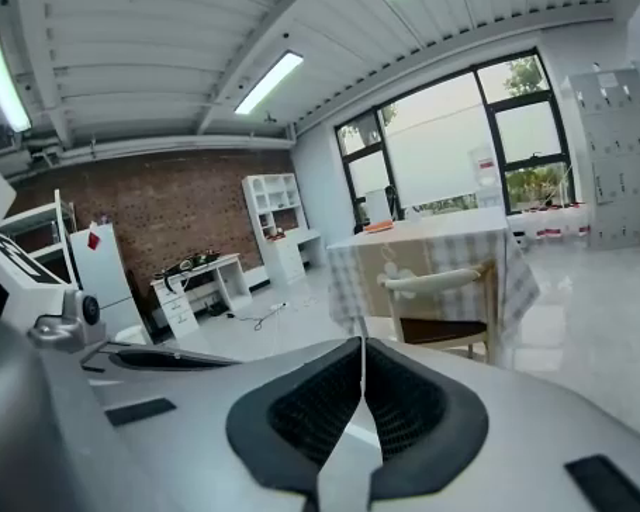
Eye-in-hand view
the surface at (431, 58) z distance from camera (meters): 1.87
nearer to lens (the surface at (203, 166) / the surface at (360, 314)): surface at (360, 314)
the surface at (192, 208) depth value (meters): 3.20
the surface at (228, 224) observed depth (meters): 3.60
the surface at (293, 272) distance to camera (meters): 3.64
